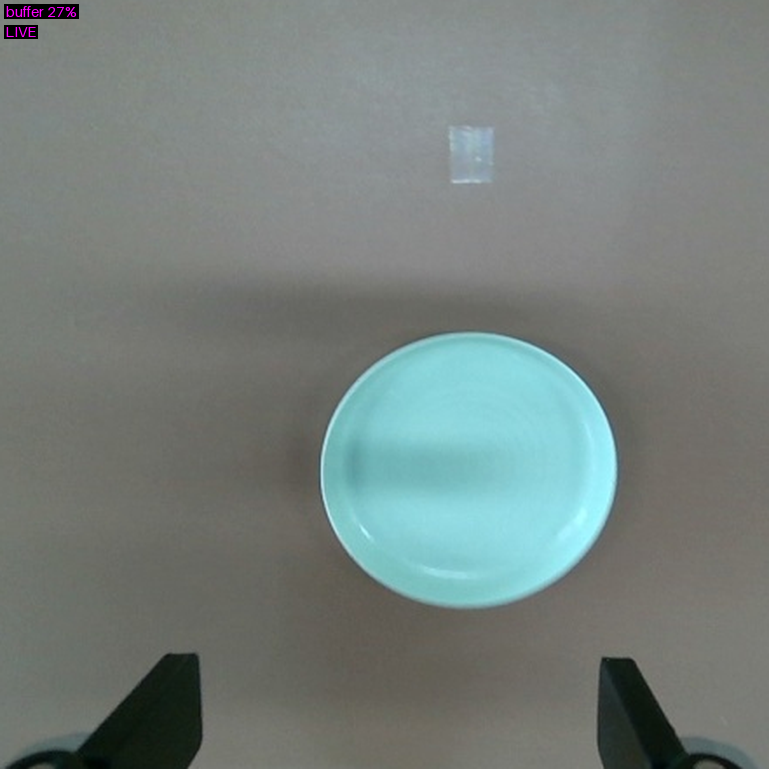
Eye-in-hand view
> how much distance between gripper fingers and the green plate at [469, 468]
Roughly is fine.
Distance is 28 centimeters.
